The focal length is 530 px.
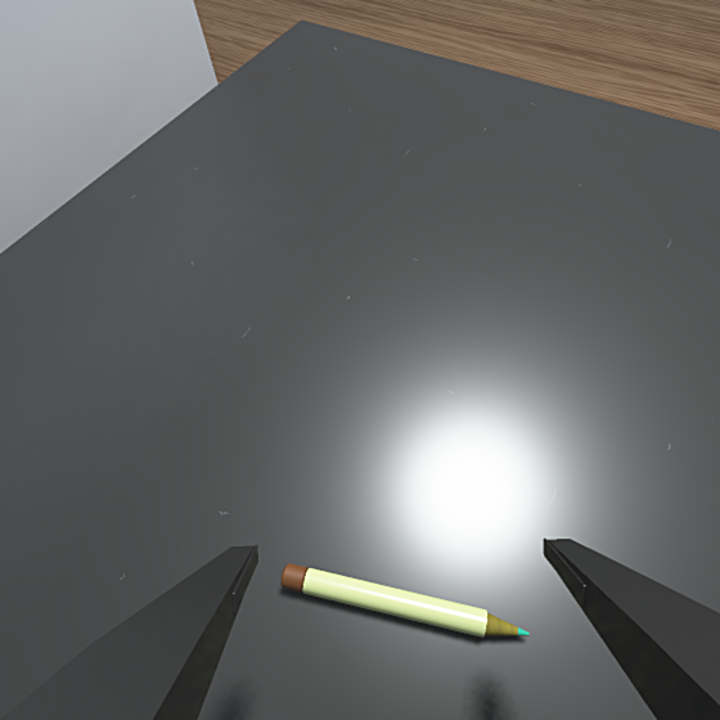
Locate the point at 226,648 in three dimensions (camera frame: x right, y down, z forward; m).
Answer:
(-0.057, 0.124, 0.226)

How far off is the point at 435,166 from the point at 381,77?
0.414 ft

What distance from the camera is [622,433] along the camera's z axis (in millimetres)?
267

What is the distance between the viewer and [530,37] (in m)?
1.76

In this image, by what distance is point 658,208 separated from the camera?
34.9cm

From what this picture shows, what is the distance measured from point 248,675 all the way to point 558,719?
0.410 ft

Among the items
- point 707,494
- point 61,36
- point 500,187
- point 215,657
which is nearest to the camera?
point 215,657

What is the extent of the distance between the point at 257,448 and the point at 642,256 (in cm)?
26.0

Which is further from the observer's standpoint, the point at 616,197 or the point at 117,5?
the point at 117,5

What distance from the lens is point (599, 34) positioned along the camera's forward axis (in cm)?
174.5

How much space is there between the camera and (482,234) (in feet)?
1.14

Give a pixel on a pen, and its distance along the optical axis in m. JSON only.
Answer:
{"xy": [396, 602], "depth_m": 0.222}

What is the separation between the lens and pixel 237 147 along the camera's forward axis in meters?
0.41

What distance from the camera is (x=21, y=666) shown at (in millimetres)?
227

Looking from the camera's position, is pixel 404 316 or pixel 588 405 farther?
pixel 404 316

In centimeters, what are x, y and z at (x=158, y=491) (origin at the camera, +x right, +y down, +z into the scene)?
(-10.1, 6.6, 26.6)

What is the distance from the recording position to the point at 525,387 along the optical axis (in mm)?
284

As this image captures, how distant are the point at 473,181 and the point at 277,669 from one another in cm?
32.0
